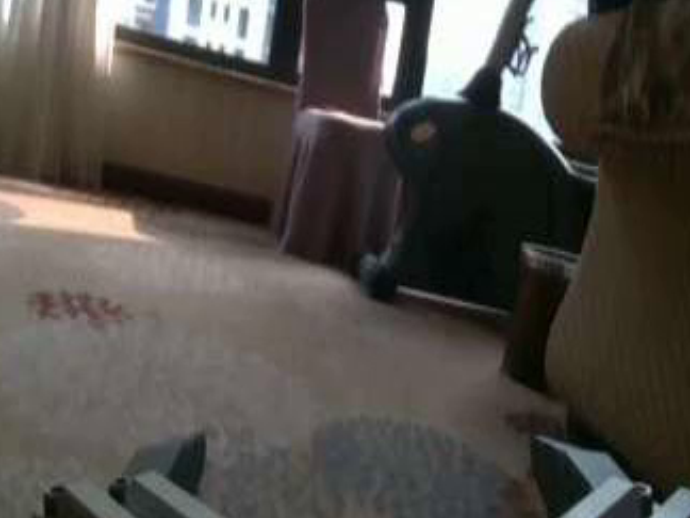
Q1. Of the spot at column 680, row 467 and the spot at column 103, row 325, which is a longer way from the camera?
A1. spot at column 103, row 325

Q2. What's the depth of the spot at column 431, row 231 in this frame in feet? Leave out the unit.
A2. 7.8

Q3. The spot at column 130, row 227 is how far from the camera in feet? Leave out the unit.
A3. 7.6

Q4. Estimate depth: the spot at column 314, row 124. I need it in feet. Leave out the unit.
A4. 8.7

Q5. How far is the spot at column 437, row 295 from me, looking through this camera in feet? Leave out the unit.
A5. 7.8

